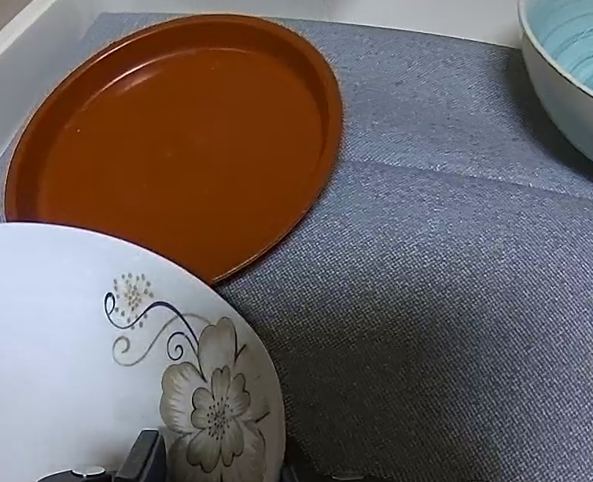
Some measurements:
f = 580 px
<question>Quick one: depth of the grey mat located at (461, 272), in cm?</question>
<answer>Depth: 19.4 cm.</answer>
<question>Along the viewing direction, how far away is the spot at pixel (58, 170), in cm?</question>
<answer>I'd estimate 25.8 cm.</answer>
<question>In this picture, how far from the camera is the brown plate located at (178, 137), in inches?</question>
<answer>Roughly 10.0 in from the viewpoint.</answer>
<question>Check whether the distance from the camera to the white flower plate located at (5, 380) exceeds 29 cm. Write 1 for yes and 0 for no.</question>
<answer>0</answer>
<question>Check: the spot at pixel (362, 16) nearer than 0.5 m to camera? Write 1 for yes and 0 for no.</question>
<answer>1</answer>
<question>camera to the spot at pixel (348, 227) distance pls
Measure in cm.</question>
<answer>Approximately 21.4 cm.</answer>
